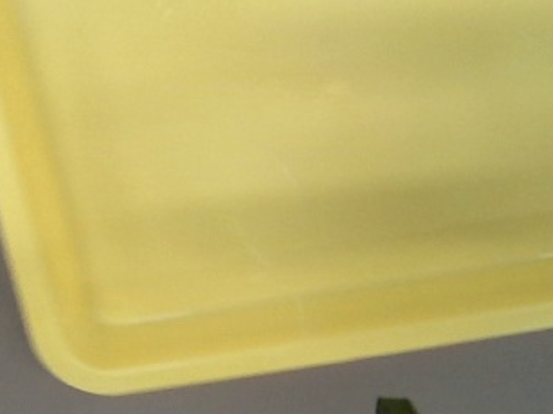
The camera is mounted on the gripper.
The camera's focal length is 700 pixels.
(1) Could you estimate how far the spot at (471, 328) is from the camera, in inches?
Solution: The depth is 14.2 in.
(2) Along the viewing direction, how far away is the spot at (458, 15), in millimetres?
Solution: 332 mm.
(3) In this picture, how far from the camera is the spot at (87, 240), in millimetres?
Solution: I'd estimate 355 mm.
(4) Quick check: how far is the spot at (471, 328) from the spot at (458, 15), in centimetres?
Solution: About 15.4 cm apart.
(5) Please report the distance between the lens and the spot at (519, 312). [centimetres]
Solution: About 36.1 cm from the camera.
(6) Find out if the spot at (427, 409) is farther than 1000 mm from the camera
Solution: no
